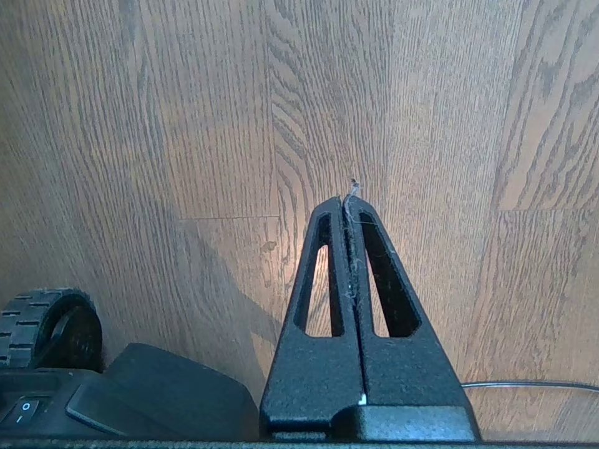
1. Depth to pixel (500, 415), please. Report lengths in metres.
0.578 meters, roughly.
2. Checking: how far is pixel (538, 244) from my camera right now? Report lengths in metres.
The depth is 0.470 meters.
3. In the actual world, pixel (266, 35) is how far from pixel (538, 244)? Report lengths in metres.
approx 0.389 meters
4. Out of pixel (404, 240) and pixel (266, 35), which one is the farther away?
Pixel (404, 240), it's more distant.
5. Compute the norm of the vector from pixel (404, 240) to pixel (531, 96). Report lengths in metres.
Approximately 0.202 meters.
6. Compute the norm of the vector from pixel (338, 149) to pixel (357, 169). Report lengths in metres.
I get 0.031 meters.
